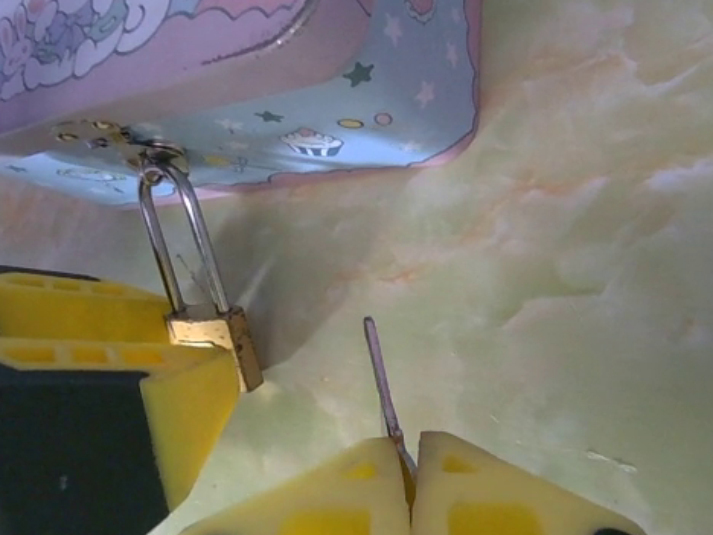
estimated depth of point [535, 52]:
0.159m
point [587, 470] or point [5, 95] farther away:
point [5, 95]
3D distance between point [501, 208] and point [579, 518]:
0.103m
